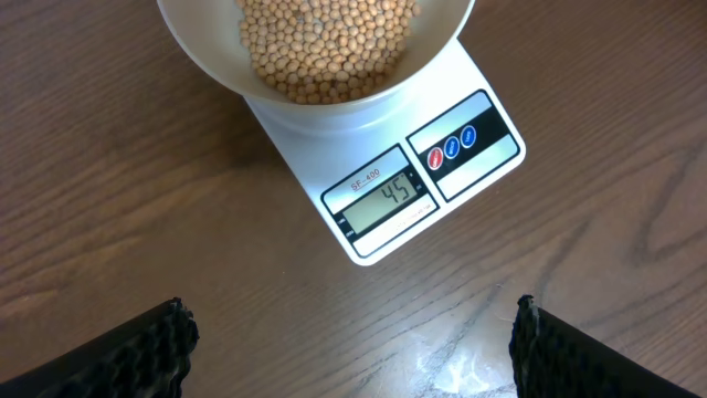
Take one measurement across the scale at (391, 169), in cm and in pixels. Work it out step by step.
True size ≈ 15.1 cm
Edge pixels: (302, 185), (479, 69)
Size in the image = √((479 - 302)² + (185 - 69)²) = 212 px
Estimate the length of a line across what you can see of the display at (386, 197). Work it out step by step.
True size ≈ 5.1 cm
Edge pixels: (349, 222), (410, 183)
Size in the image = √((410 - 349)² + (222 - 183)²) = 72 px
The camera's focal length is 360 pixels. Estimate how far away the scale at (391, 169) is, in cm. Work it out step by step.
Distance from the camera = focal length · true size / size in the image = 360 · 15.1 / 212 = 25.6 cm
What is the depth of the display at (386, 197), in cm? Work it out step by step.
Distance from the camera = focal length · true size / size in the image = 360 · 5.1 / 72 = 25.5 cm
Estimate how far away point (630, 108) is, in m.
0.278
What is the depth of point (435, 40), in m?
0.195
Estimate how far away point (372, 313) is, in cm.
26.5
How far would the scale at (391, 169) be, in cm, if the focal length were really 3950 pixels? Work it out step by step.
Distance from the camera = focal length · true size / size in the image = 3950 · 15.1 / 212 = 281.3 cm
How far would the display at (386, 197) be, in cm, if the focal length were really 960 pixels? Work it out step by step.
Distance from the camera = focal length · true size / size in the image = 960 · 5.1 / 72 = 68.0 cm
